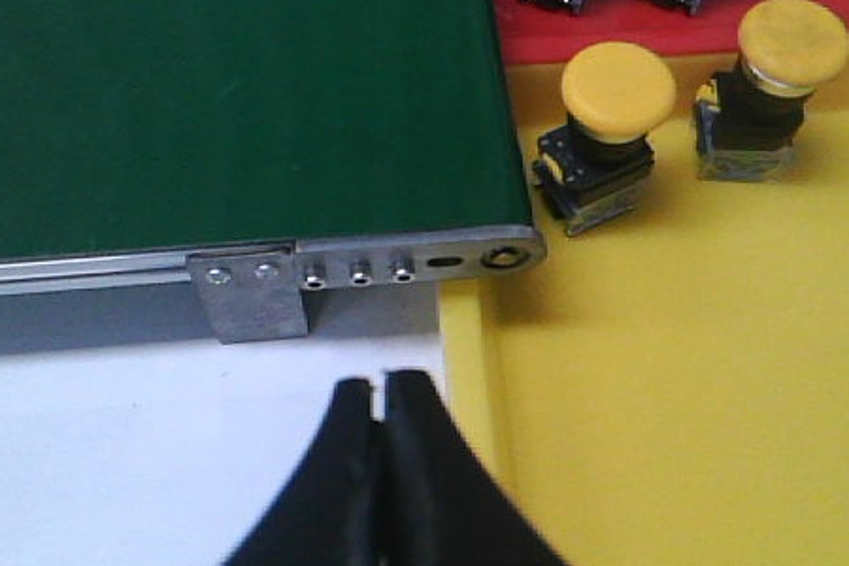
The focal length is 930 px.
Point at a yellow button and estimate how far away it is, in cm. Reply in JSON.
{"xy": [617, 87], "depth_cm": 30.9}
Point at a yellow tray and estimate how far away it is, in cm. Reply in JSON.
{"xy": [727, 399], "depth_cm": 33.3}
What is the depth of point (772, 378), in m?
0.34
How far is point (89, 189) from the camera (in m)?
0.30
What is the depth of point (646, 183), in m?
0.38
